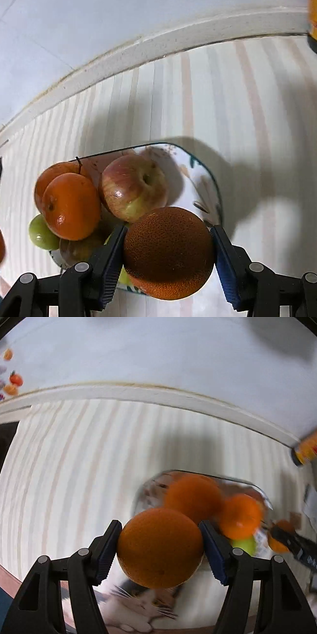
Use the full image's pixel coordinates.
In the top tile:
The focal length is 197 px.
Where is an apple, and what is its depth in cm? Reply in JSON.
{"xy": [134, 192], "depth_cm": 16.1}
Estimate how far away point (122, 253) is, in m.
0.096
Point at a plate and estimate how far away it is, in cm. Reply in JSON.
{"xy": [206, 182], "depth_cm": 17.6}
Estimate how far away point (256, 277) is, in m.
0.065
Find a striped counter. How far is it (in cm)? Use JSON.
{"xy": [265, 122], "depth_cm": 18.7}
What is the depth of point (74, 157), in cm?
30.3
